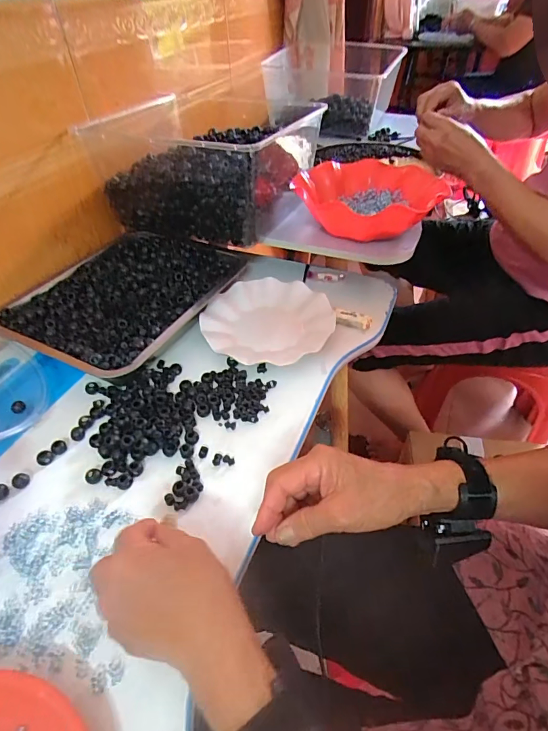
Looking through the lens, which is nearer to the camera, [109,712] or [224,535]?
[109,712]

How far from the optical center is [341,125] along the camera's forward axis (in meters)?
1.014

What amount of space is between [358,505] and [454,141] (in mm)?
662

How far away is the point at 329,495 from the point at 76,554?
235 millimetres

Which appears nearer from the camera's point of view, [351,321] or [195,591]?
[195,591]

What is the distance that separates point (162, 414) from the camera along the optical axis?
47.2 centimetres

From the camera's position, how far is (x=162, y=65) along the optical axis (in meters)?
0.811

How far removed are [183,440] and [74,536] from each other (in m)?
0.133

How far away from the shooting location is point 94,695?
0.300m

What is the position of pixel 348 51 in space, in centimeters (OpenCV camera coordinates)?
(21.7, -91.2, 120.1)

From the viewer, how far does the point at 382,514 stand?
0.316 metres

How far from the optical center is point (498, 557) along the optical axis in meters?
0.412

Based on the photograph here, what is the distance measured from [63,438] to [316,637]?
0.348m

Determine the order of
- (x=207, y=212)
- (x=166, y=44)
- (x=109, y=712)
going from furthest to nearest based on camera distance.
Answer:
(x=166, y=44), (x=207, y=212), (x=109, y=712)

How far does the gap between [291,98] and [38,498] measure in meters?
0.999

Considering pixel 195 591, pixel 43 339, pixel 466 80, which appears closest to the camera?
pixel 195 591

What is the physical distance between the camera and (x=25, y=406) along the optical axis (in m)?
0.503

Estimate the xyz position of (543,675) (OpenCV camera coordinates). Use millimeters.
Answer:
(195, 224, 298)

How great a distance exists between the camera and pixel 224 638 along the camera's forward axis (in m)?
0.243

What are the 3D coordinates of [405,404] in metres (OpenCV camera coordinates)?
(0.284, 0.084, 0.892)

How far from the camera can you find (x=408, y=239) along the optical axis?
0.643 m

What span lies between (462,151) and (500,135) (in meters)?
0.301

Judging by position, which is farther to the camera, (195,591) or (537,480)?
(537,480)
